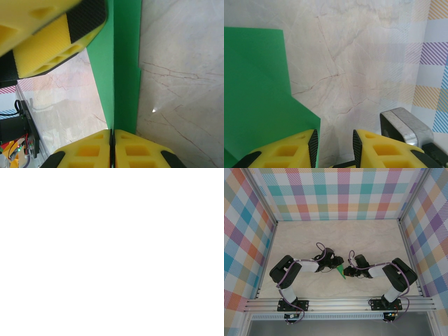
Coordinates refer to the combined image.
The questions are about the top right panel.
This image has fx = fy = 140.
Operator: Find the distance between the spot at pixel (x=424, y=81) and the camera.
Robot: 560 mm.
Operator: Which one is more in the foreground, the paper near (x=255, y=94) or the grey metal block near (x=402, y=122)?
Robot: The paper.
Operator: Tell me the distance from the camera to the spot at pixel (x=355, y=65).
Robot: 168 mm.
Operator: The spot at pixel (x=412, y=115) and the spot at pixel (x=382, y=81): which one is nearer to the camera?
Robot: The spot at pixel (x=412, y=115).
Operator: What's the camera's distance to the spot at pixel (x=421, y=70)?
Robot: 566 mm.
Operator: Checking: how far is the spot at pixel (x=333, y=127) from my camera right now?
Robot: 153 mm.
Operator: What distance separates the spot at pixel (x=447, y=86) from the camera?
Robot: 514 mm.
